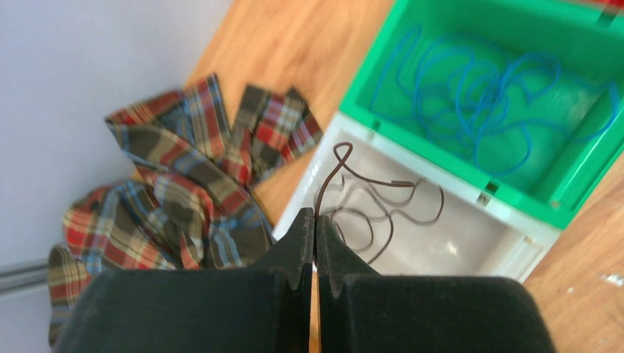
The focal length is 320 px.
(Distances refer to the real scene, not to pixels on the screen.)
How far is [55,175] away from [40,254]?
0.154 m

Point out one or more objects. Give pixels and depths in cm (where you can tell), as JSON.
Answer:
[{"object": "white bin", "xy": [519, 250], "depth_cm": 22.4}, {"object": "thin dark brown cable", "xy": [383, 198]}, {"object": "plaid cloth", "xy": [176, 184], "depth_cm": 37.4}, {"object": "blue cable", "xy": [471, 95]}]

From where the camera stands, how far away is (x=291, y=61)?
362mm

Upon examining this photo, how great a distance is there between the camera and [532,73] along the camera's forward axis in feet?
0.833

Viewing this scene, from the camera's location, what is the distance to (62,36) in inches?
12.06

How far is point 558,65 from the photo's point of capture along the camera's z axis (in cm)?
23.9

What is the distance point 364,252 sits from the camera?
31.8 cm

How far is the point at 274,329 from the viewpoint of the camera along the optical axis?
33mm

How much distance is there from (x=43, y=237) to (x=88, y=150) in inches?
6.28

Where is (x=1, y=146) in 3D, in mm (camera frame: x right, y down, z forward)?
(-338, -35, 336)

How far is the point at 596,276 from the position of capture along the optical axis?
0.239 metres

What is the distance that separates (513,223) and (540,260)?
54 mm

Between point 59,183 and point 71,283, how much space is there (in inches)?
5.54

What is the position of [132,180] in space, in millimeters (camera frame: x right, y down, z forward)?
(-258, 1, 439)

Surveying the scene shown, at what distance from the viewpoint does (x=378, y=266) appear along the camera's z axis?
1.022ft

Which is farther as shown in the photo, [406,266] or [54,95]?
[54,95]

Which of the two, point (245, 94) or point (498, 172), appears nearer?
point (498, 172)

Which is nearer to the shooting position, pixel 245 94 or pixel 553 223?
pixel 553 223
